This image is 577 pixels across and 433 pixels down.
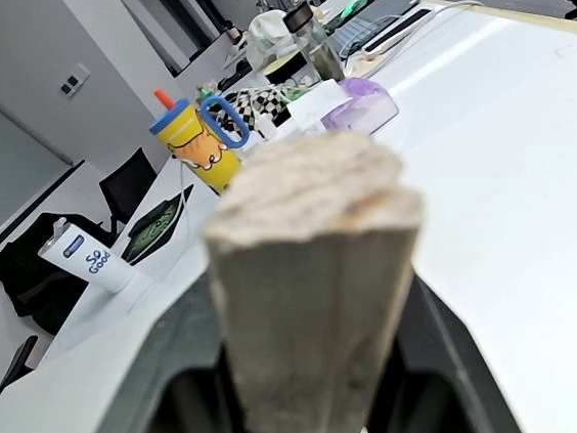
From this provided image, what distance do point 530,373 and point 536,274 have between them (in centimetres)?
6.9

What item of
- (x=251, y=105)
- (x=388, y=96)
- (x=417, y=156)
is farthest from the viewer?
(x=251, y=105)

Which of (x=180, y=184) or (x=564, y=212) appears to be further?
(x=180, y=184)

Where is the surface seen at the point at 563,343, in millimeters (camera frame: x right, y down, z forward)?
(164, 76, 176)

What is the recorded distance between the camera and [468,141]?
34.2cm

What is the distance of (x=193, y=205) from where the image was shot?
2.593 ft

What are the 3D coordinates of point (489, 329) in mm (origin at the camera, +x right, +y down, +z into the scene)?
(138, 77, 206)

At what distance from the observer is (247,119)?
0.71 m

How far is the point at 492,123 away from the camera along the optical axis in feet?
1.11

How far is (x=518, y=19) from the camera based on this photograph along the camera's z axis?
45.0cm

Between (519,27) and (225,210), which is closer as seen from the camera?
(225,210)

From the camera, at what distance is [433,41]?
1.905 feet

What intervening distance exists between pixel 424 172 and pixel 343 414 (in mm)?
335

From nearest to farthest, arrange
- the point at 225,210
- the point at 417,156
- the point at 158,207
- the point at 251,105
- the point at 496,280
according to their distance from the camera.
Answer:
1. the point at 225,210
2. the point at 496,280
3. the point at 417,156
4. the point at 251,105
5. the point at 158,207

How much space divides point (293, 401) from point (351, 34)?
1040 millimetres

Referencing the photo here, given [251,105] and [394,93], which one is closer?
[394,93]

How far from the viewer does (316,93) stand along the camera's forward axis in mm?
529

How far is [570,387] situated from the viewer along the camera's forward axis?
6.34 inches

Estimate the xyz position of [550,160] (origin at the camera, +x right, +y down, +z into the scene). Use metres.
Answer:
(0.229, -0.049, 0.263)

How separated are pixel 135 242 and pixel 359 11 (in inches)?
40.25

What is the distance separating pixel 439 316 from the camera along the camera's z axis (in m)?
0.06

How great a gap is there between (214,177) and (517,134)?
44.7cm

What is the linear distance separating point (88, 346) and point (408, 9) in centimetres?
102.7
